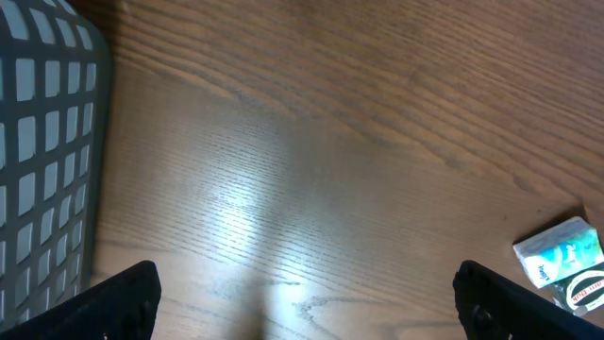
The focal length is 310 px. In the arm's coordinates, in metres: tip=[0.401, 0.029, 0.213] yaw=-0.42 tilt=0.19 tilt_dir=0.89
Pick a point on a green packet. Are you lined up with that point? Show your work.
Green packet: at (561, 251)
Spot straight below the gripper: (291, 146)
Offset right in the image ≈ 0.288 m
Offset up in the image ≈ -0.109 m
Image right, in the arm's axes = (cos(yaw), sin(yaw)) = (cos(-0.42), sin(-0.42)) = (0.913, -0.408)
Image up, in the arm's axes = (-sin(yaw), cos(yaw)) = (0.408, 0.913)
Move = offset right × image right + offset up × image up = 0.288 × (0.913, -0.408) + (-0.109) × (0.408, 0.913) = (0.218, -0.217) m
Goal = tip + move = (0.401, 0.029) + (0.218, -0.217) = (0.619, -0.188) m
Length of the move = √(0.218² + (-0.217)²) = 0.308 m
Lined up (within 0.02 m)? 0.308 ≥ 0.02, so no
